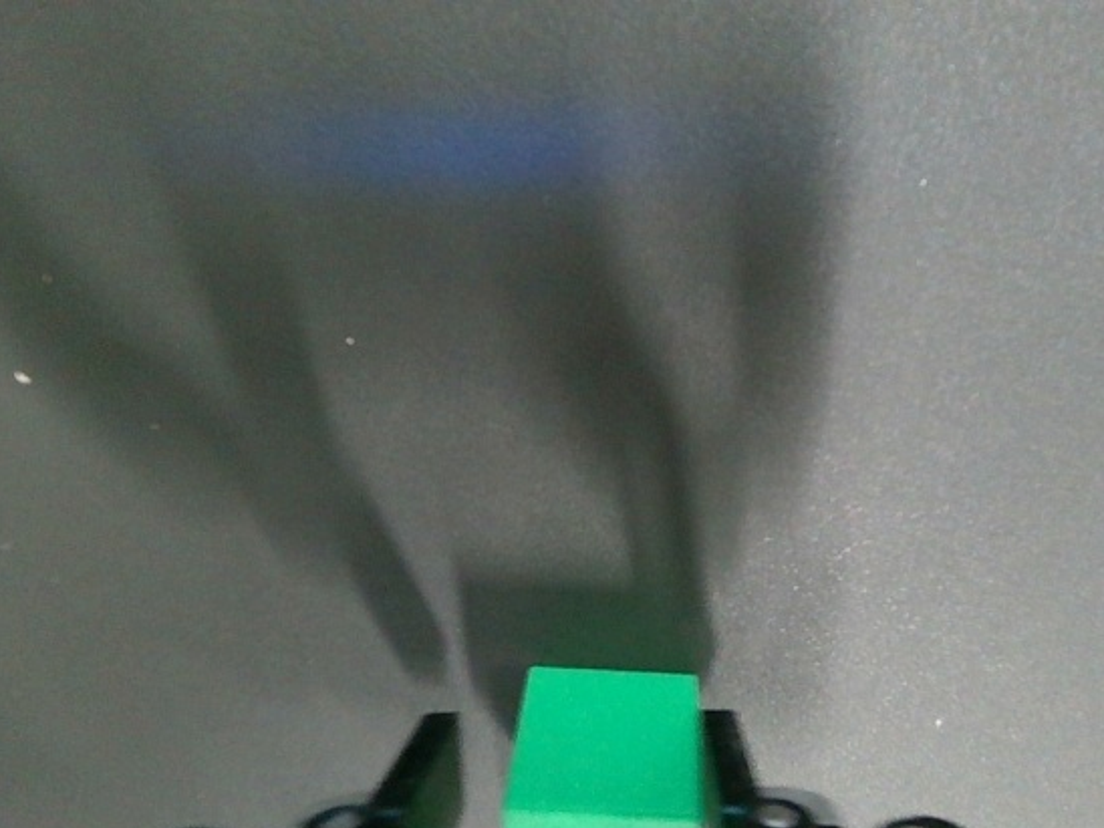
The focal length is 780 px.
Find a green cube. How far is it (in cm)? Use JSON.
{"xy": [605, 780], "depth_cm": 13.5}
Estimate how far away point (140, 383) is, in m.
0.13
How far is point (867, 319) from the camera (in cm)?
11.8
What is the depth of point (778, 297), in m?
0.12
